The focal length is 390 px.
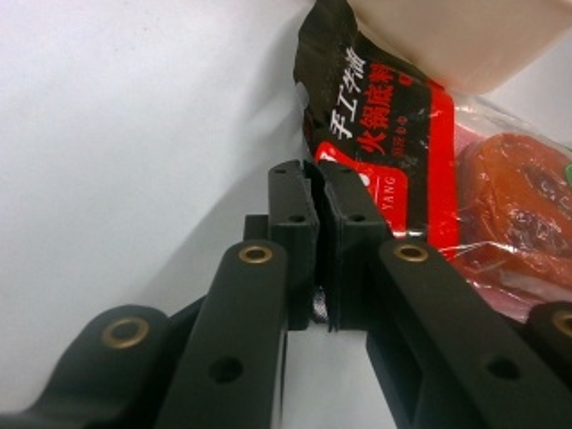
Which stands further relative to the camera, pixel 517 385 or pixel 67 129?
pixel 67 129

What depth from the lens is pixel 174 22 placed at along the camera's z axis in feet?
0.424

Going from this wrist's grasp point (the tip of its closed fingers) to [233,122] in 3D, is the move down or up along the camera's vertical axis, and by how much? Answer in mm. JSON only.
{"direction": "up", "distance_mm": 24}

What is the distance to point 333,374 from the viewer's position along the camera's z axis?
97mm

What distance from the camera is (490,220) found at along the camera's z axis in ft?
0.377

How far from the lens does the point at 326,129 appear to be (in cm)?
11.6

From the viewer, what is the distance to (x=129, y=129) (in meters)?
0.107

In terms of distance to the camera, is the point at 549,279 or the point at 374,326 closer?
the point at 374,326

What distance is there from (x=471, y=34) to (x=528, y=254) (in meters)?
0.075

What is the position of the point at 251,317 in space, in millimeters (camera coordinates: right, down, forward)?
(-5, 16, 60)

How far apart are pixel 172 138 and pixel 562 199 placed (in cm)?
12.1

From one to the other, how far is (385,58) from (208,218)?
9.5 cm

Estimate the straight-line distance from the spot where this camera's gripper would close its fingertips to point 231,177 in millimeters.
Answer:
21

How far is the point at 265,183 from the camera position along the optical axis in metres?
0.114

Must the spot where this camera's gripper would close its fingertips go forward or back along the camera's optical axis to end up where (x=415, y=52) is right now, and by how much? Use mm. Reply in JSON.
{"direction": "forward", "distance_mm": 38}

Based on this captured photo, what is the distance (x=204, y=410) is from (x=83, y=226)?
0.206 ft

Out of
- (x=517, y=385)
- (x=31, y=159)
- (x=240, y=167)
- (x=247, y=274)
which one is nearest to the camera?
(x=517, y=385)

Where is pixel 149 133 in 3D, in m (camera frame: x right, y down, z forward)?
(-0.038, -0.023, 0.108)

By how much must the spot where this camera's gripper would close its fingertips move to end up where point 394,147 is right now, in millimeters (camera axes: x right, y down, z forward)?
(31, -17, 18)

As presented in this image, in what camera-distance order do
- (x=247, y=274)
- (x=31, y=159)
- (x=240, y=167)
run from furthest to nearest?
(x=240, y=167)
(x=31, y=159)
(x=247, y=274)

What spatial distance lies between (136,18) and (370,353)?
0.398ft

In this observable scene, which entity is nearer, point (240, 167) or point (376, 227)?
point (376, 227)

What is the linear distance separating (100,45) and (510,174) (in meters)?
0.132

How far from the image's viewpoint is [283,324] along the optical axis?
0.201ft

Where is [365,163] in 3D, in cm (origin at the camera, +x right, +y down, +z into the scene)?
(2.5, -1.6, 12.0)

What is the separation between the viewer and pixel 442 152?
128 millimetres

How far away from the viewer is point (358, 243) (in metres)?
0.080
